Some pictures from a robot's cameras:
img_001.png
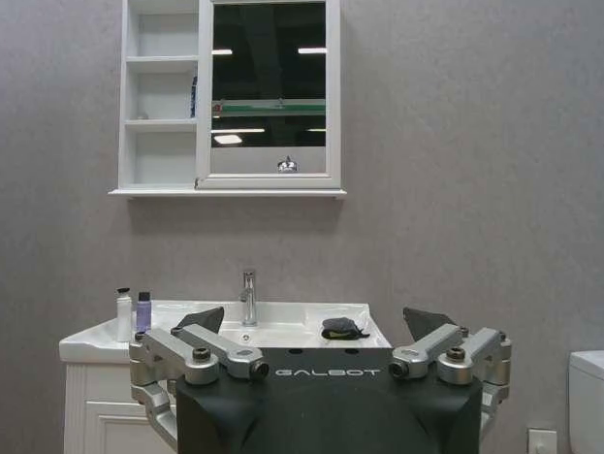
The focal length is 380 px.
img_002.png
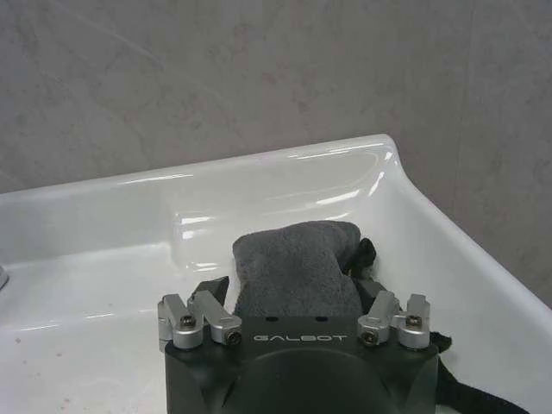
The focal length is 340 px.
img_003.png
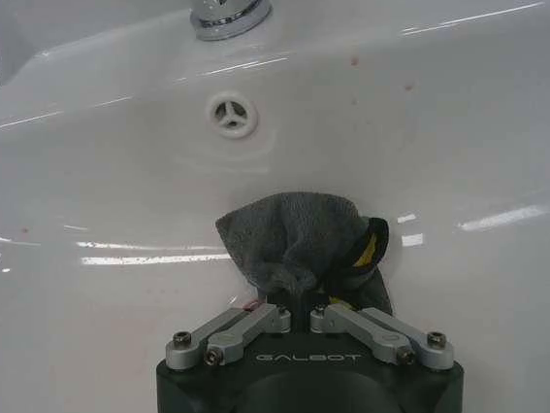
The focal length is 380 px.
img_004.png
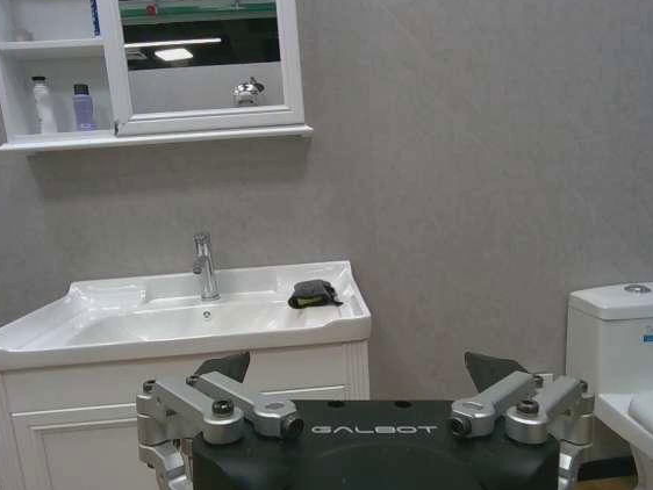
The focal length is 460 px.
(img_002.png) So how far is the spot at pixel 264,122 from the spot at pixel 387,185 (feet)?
0.4 feet
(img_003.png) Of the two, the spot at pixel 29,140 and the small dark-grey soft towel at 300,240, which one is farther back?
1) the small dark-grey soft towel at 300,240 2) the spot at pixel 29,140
2
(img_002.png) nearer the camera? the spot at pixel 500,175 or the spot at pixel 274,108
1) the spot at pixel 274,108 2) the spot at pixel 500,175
1
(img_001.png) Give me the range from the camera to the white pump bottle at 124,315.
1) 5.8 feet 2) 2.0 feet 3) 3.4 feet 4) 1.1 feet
3
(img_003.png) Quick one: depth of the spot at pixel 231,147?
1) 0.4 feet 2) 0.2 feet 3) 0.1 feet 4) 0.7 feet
4
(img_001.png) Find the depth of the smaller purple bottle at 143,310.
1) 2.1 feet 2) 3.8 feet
2
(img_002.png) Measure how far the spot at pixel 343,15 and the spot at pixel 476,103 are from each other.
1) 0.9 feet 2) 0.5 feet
2
